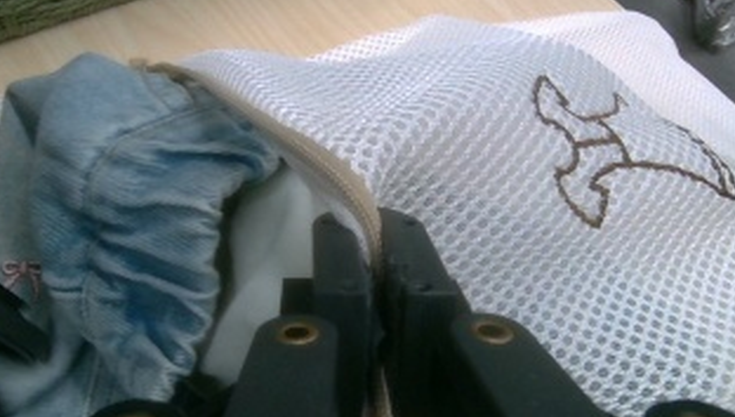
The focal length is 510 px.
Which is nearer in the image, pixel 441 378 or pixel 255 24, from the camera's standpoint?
pixel 441 378

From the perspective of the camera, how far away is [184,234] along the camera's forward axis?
14.3cm

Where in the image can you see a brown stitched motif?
(625, 159)

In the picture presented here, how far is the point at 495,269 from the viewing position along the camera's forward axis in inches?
6.12

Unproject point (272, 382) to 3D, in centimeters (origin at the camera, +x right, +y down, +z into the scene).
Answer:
(-1.1, 2.0, 5.8)

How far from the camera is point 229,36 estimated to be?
11.50 inches

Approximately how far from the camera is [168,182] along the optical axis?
146 millimetres

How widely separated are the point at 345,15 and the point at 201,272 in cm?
23.6

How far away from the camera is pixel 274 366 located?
61 mm

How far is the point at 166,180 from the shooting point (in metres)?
0.146

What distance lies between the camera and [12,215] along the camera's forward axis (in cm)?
18.2

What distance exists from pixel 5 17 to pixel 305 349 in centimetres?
27.1

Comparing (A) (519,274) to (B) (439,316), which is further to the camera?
(A) (519,274)

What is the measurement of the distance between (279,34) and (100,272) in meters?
0.205

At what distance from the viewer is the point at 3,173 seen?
0.183 meters

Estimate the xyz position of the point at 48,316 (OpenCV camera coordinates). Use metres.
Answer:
(-0.115, 0.039, 0.172)

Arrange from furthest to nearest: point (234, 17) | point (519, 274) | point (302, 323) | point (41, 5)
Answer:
point (234, 17)
point (41, 5)
point (519, 274)
point (302, 323)

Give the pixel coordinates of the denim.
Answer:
(123, 203)

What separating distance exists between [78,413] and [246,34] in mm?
219
